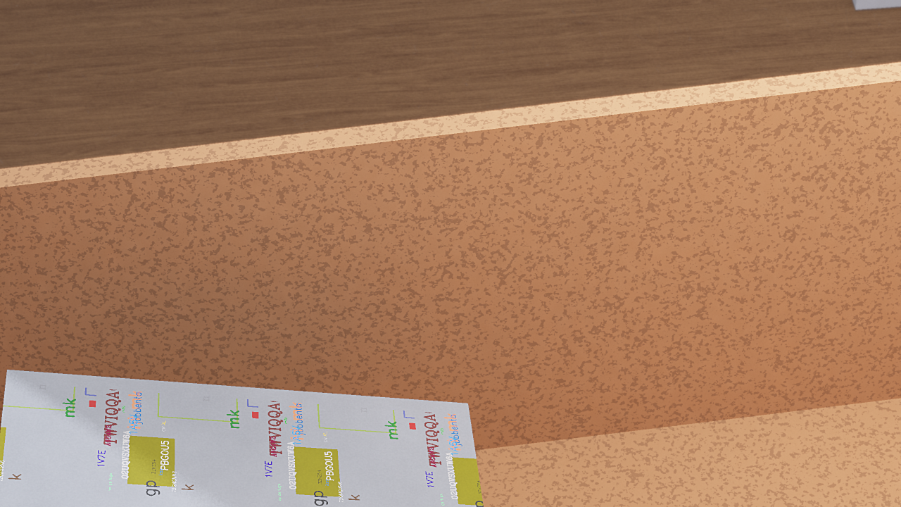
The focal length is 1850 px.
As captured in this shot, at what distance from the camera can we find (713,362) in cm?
77.2

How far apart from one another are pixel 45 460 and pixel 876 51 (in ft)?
6.992

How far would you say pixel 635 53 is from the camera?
8.639 feet

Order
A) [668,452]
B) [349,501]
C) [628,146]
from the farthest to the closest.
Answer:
[668,452] → [628,146] → [349,501]

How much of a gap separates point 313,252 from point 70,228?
9.2 centimetres

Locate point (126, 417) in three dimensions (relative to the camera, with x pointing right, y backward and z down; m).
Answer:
(-0.112, -0.642, 0.057)

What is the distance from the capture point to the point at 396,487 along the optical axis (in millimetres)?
643

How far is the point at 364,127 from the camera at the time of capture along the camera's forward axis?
69.2 centimetres

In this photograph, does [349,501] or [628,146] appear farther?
[628,146]

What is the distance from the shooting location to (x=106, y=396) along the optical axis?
64.7cm

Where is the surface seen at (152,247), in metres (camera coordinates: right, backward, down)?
(-0.113, -0.706, -0.002)

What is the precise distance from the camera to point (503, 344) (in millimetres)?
754

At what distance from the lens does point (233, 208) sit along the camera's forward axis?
2.288 ft

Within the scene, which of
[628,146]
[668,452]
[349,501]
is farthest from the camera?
[668,452]

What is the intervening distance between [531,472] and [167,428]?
0.193 metres

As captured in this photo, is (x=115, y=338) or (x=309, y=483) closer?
(x=309, y=483)

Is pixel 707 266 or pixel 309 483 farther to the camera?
pixel 707 266

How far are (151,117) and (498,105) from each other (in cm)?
48.8

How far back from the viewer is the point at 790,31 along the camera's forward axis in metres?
2.646

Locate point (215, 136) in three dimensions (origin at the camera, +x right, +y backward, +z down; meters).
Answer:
(-0.324, -2.560, -0.162)

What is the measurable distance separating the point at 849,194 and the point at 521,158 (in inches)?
5.19

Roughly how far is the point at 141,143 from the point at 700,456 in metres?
1.875

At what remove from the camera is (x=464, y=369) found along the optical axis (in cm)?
76.1
